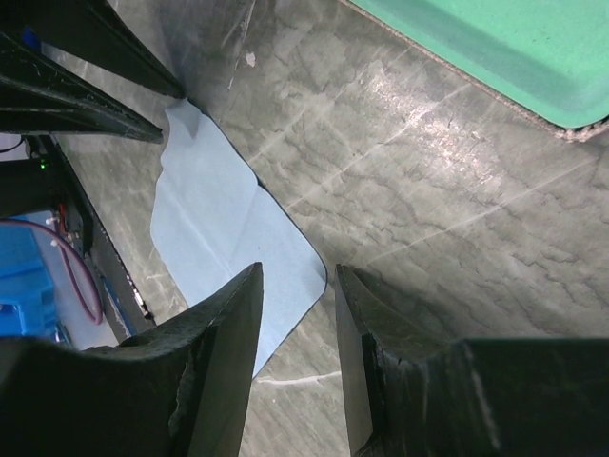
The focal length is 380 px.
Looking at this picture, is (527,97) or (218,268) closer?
(527,97)

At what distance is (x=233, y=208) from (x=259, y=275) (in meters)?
0.068

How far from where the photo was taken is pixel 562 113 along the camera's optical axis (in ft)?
0.246

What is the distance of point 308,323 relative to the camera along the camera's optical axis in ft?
0.572

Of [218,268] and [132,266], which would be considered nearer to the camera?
[218,268]

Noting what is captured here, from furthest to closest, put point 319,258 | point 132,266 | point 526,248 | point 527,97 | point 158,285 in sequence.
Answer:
point 132,266 > point 158,285 > point 319,258 > point 526,248 > point 527,97

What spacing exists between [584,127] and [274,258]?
135 millimetres

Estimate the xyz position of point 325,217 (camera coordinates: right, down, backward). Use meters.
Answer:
(0.006, -0.004, -0.151)

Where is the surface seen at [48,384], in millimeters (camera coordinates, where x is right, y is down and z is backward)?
(-25, 15, -36)

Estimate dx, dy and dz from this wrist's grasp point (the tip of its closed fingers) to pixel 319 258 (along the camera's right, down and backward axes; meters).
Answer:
(0.009, -0.005, -0.010)

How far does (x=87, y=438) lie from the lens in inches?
1.65

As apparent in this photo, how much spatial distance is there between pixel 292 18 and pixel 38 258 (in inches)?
28.84

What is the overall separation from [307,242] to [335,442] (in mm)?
101

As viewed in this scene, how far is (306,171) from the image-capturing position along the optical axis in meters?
0.153

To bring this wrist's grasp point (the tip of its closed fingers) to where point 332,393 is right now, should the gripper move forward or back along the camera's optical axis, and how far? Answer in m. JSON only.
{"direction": "forward", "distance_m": 0.025}

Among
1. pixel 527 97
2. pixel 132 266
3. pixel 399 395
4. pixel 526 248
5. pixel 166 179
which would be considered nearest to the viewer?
pixel 399 395

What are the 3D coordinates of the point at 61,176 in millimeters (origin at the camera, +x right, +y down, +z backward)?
(-280, -56, -415)

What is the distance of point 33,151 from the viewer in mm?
461

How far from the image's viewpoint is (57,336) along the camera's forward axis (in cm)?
75.3

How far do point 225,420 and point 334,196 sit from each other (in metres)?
0.086

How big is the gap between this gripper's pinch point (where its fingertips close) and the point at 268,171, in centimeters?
5.0

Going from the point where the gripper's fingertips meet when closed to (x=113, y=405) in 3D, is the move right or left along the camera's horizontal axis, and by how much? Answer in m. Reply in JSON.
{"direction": "left", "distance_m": 0.020}

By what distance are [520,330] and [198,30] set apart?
0.188 meters

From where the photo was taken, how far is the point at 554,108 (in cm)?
7.6

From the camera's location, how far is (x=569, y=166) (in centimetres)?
8.9

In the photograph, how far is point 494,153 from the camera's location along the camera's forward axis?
0.101 metres
